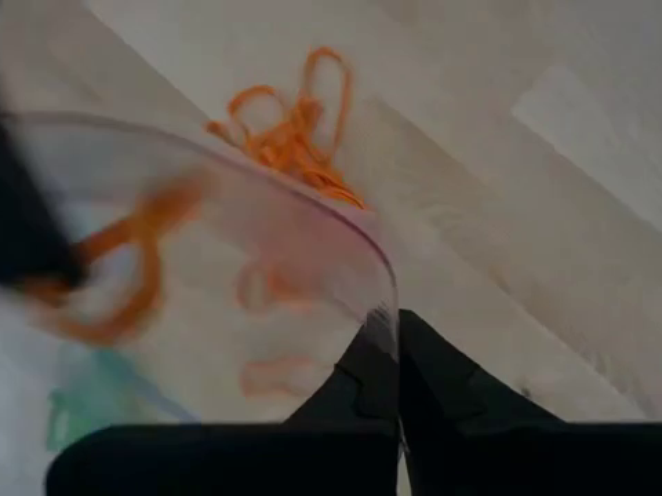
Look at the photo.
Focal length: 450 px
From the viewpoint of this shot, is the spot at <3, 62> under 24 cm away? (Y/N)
N.
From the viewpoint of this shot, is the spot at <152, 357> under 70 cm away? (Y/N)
Y.
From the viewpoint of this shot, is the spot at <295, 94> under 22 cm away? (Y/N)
N.
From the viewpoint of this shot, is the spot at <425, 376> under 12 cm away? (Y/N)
Y.
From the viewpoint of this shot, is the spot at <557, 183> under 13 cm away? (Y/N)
N.
